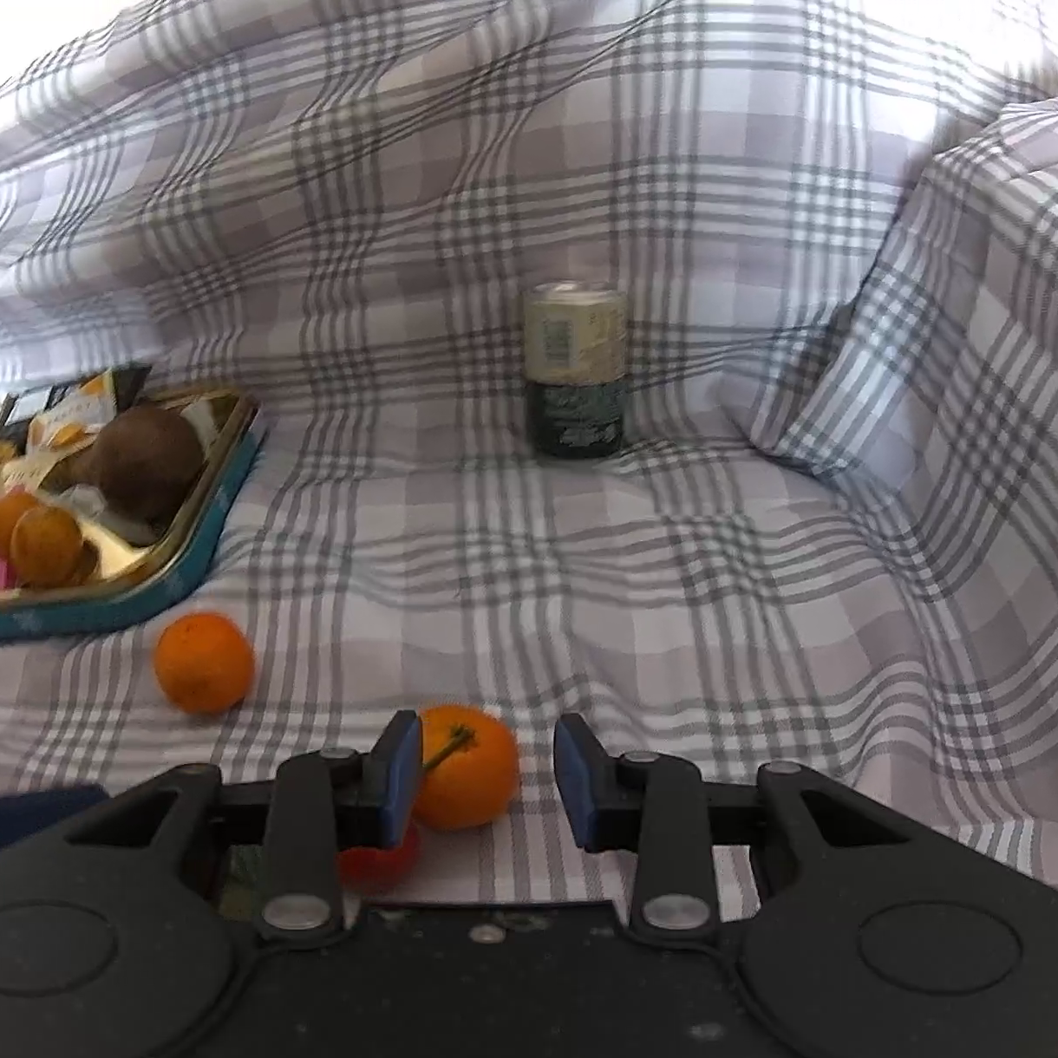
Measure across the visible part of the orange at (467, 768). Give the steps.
Real span ≈ 3.8 cm
Endpoints: (463, 828), (472, 707)
Span in the image = √((472 − 463)² + (828 − 707)²) = 121 px
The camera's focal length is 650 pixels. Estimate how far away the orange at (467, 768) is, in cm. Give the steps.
Distance = focal length × real span ÷ span in the image = 650 × 3.8 ÷ 121 = 20.4 cm
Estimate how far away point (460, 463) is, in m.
0.360
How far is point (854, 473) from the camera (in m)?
0.297
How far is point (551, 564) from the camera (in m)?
0.284
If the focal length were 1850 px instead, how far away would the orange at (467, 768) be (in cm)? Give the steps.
Distance = focal length × real span ÷ span in the image = 1850 × 3.8 ÷ 121 = 58.1 cm
